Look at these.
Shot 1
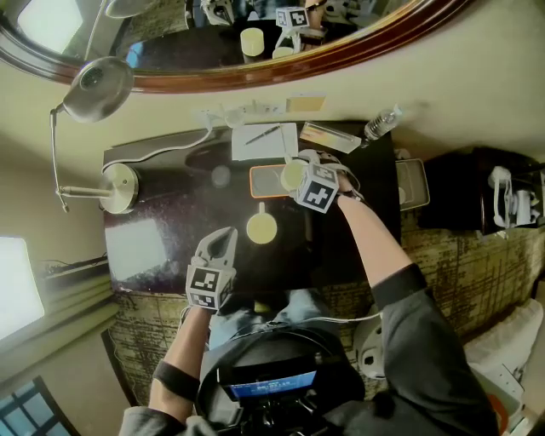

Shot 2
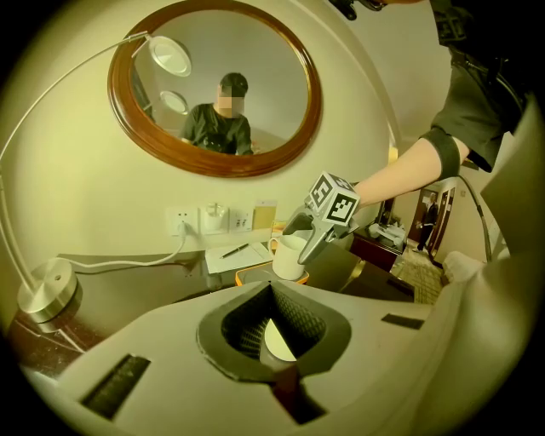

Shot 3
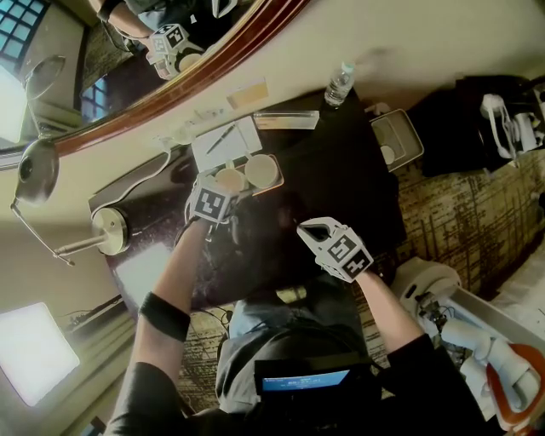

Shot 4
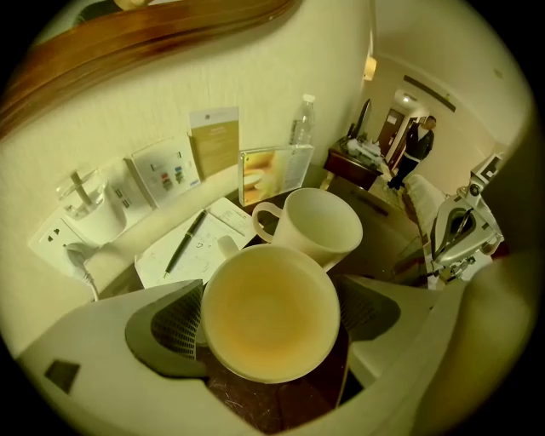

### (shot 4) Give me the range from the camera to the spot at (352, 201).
Approximately 33 centimeters.

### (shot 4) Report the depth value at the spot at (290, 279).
It's about 9 centimeters away.

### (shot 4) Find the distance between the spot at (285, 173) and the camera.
That's 27 centimeters.

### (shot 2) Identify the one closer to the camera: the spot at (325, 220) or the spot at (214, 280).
The spot at (325, 220), it seems.

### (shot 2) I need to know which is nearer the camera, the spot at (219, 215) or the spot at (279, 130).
The spot at (219, 215) is nearer the lens.

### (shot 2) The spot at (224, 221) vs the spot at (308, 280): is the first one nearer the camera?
no

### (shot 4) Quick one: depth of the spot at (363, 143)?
102 centimeters, roughly.

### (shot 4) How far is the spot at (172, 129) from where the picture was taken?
I'd estimate 13 centimeters.

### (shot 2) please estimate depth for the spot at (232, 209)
The depth is 42 centimeters.

